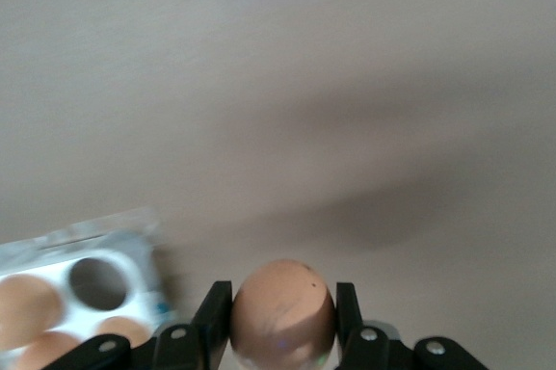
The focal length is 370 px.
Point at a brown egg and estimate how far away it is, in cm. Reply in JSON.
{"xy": [30, 303], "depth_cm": 21.8}
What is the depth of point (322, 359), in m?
0.14
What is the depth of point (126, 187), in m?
0.25
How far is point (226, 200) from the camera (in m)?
0.26
